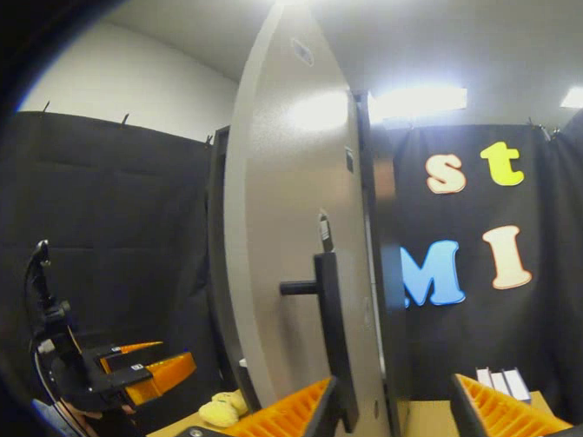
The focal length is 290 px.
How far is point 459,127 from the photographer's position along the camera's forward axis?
1.18m

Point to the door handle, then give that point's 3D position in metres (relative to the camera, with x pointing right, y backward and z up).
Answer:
(327, 319), at (0.017, -0.144, -0.062)

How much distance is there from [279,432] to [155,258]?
5.124 feet

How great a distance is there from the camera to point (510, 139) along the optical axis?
1018 millimetres

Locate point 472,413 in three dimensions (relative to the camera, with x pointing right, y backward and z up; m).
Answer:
(0.061, -0.065, -0.086)

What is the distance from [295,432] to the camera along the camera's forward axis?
3.22 inches

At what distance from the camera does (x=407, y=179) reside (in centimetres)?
117.1

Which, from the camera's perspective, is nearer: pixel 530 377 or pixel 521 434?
pixel 521 434

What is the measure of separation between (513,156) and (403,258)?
2.568ft

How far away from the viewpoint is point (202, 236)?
1.54m

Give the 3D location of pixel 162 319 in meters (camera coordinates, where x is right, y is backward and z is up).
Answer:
(-0.754, -1.333, -0.556)

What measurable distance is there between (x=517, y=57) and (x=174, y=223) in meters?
3.12

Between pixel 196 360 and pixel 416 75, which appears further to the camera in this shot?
pixel 416 75

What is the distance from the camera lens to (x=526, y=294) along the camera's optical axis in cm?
72.7

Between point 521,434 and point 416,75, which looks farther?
point 416,75

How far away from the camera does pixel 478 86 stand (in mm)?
2202

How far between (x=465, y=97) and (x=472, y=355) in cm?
304.5

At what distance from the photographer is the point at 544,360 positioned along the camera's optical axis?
57.9cm
